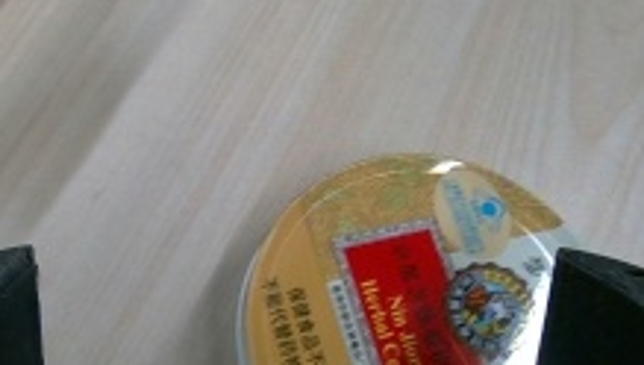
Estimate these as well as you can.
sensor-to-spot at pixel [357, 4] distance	18.2 cm
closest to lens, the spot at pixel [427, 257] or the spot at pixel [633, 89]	the spot at pixel [427, 257]
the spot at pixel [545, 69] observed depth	18.4 cm
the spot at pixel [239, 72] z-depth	16.5 cm
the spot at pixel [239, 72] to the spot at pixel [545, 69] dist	8.3 cm
